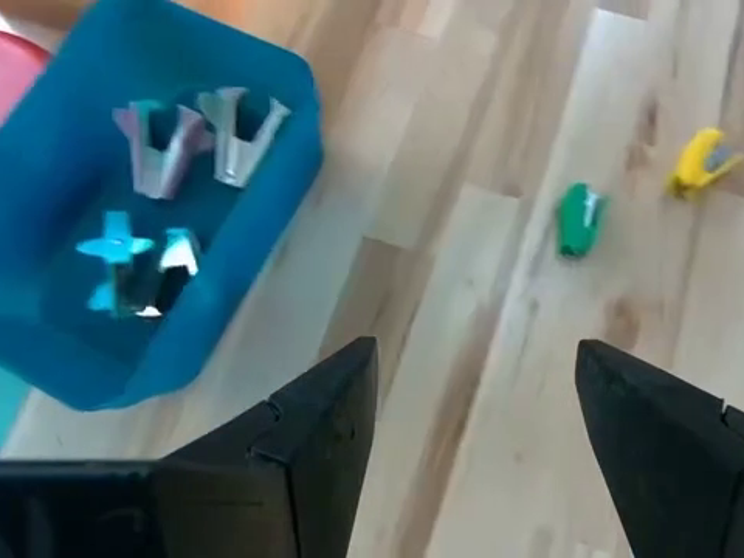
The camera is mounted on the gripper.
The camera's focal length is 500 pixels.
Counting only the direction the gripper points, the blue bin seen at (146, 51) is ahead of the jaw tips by 8.5 inches.
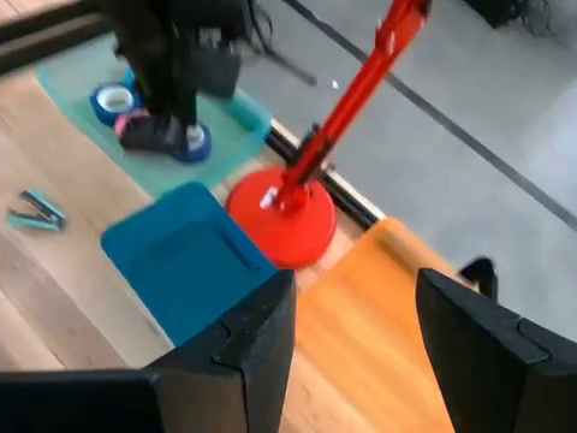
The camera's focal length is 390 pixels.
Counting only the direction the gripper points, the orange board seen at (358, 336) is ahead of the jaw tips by 11.7 inches.
